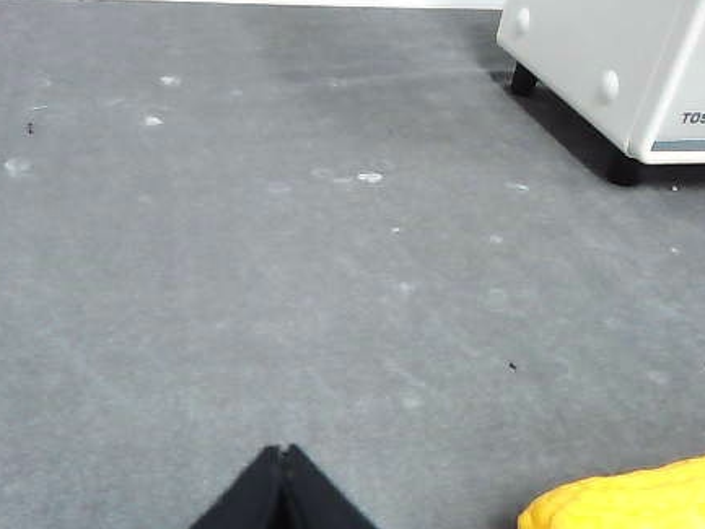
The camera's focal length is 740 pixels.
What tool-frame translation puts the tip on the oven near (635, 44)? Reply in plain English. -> About 20.1 centimetres to the right, 7.1 centimetres up and 34.7 centimetres forward.
